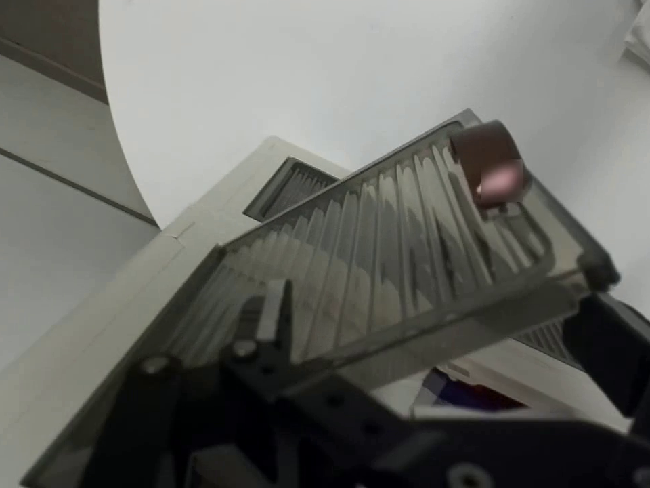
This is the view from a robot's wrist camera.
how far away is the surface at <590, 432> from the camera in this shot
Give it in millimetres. 92
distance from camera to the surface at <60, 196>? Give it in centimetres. 96.0
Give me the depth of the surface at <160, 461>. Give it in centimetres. 8.2
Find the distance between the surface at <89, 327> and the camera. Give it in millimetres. 258
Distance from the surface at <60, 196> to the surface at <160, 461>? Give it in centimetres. 100.8
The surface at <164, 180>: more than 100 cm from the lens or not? No
